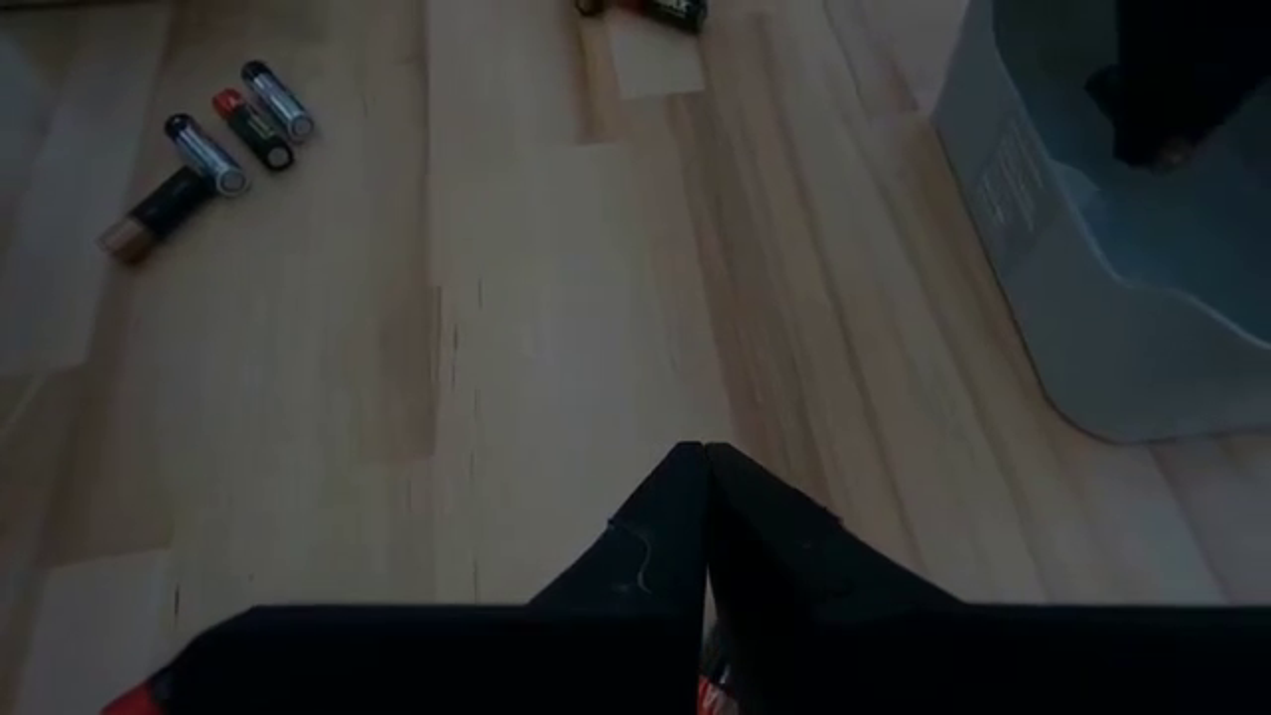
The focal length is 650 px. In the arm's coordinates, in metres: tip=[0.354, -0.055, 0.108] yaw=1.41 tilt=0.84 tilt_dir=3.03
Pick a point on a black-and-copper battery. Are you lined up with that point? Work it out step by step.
Black-and-copper battery: pixel (241, 116)
Going straight down, the gripper lands at: (688, 581)
Gap right in the picture ≈ -0.198 m
Gap up in the picture ≈ 0.201 m
Picture right, in the arm's axes = (cos(yaw), sin(yaw)) = (cos(1.41), sin(1.41)) = (0.160, 0.987)
Picture up, in the arm's axes = (-sin(yaw), cos(yaw)) = (-0.987, 0.160)
Move = gap right × picture right + gap up × picture up = -0.198 × (0.160, 0.987) + 0.201 × (-0.987, 0.160) = (-0.230, -0.163) m
Goal = tip + move = (0.354, -0.055) + (-0.230, -0.163) = (0.124, -0.218) m
Length of the move = √((-0.230)² + (-0.163)²) = 0.282 m
Lined up (within 0.02 m)? 0.282 ≥ 0.02, so no
